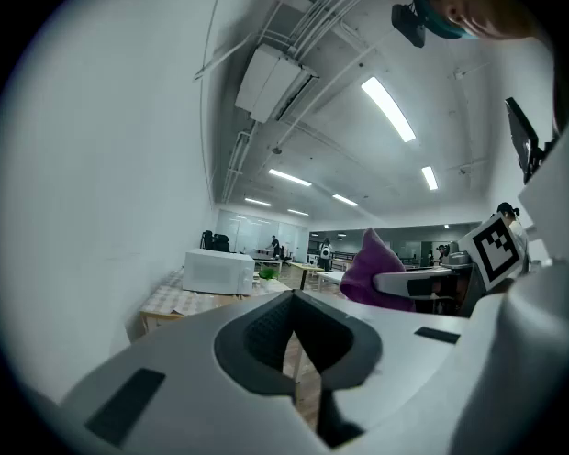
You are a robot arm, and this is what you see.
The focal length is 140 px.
Q: Camera-to-pixel (x=372, y=219) range? Answer in a sentence.
A: The distance from the camera to pixel (x=372, y=219) is 5.27 meters.
Q: Where along the depth axis is pixel (x=415, y=188), counting from the camera? Answer in a sentence.
A: The depth of pixel (x=415, y=188) is 3.31 meters.
Q: the depth at pixel (x=292, y=227)? Answer in a sentence.
A: Pixel (x=292, y=227) appears at a camera distance of 5.77 meters.
Q: With pixel (x=362, y=183) as zero, what's the depth of pixel (x=359, y=209)? Answer in a sentence.
A: Along the optical axis, pixel (x=359, y=209) is offset behind pixel (x=362, y=183) by 1.42 meters.
Q: Give the depth of pixel (x=167, y=289) relative to the camera. Answer in a sentence.
A: Pixel (x=167, y=289) is at a depth of 0.68 meters.
Q: What's the camera's distance to pixel (x=169, y=219)? Answer in a sentence.
A: Pixel (x=169, y=219) appears at a camera distance of 1.01 meters.
